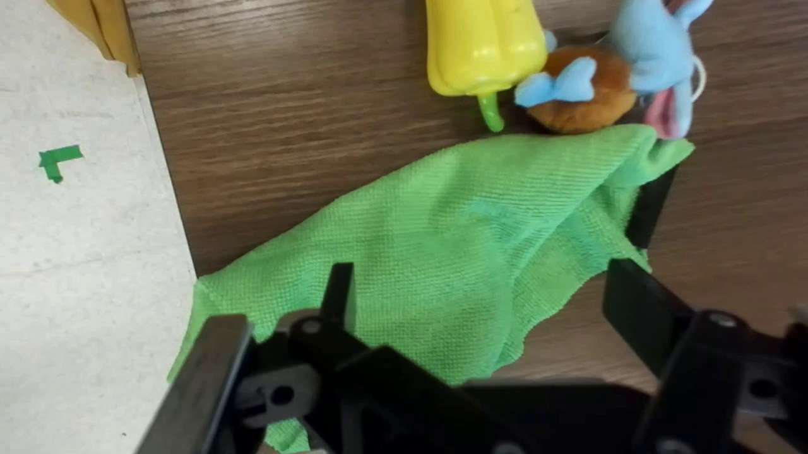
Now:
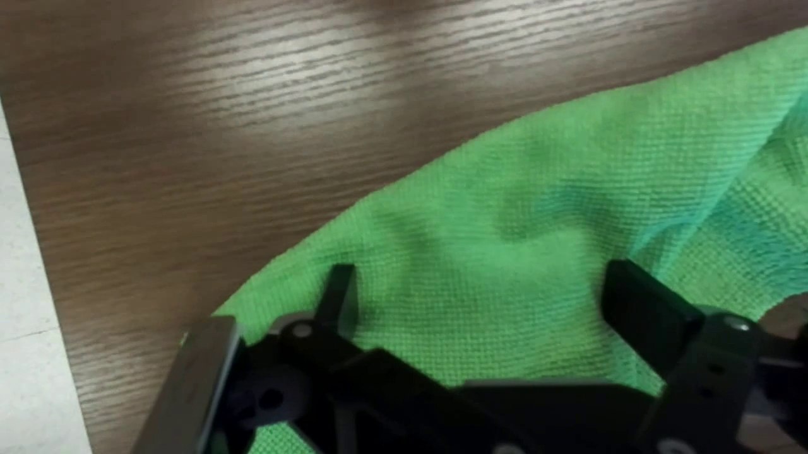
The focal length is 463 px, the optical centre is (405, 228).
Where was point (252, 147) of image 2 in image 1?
hidden
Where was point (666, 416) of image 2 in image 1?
on the gripper
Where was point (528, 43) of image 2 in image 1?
hidden
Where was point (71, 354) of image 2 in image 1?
hidden
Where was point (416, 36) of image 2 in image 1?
hidden
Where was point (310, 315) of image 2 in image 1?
on the gripper
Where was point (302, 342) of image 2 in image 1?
on the gripper
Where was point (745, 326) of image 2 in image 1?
on the gripper
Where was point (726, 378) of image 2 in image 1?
on the gripper
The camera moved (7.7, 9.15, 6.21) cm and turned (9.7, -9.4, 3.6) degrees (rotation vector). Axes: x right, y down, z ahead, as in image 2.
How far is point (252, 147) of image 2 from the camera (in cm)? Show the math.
Same point in image 1: hidden, so can't triangulate
Depth ≈ 16.4 cm
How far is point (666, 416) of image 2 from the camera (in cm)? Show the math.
Same point in image 1: it moves with the camera, so can't triangulate
Depth ≈ 7.6 cm
